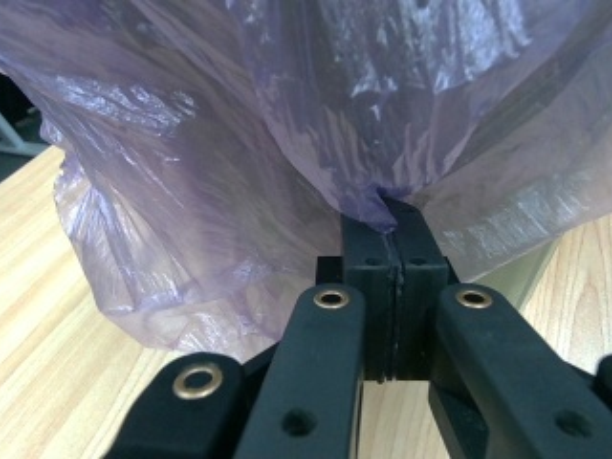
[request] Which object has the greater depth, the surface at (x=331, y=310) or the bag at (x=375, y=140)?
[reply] The bag at (x=375, y=140).
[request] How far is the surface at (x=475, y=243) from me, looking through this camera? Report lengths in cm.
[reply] Approximately 13 cm.
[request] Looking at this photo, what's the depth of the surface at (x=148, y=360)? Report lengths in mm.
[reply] Approximately 235 mm.
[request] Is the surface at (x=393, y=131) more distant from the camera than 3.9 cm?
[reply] Yes.
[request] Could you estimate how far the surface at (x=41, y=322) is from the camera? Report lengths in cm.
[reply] Approximately 27 cm.
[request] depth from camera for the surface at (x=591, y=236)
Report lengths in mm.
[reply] Approximately 228 mm.
